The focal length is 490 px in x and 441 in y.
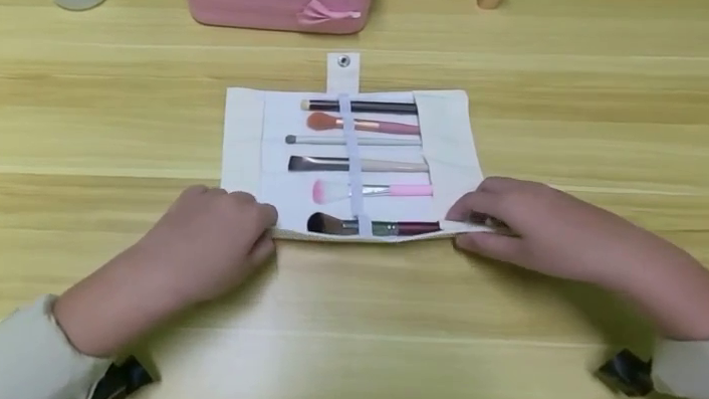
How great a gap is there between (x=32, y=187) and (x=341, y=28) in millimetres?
347

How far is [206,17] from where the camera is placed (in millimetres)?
488

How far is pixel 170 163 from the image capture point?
42.1 centimetres

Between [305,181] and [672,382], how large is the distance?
0.916 feet

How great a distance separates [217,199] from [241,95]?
167 mm

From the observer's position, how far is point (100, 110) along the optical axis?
43.0cm

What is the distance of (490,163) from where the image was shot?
0.462 metres

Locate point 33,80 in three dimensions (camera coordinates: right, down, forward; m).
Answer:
(-0.318, -0.131, 0.435)

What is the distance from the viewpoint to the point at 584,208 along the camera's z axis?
1.100ft

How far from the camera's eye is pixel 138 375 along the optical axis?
319 mm

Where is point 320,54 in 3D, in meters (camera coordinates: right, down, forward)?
(-0.035, -0.167, 0.494)

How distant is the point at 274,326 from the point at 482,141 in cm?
26.2

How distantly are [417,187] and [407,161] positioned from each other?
2.9 centimetres

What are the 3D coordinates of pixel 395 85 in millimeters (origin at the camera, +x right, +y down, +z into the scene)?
(40, -125, 481)

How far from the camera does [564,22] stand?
1.797ft

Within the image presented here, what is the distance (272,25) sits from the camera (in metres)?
0.492

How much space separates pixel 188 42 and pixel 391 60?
0.213m

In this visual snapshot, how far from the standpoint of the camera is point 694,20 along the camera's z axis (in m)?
0.572
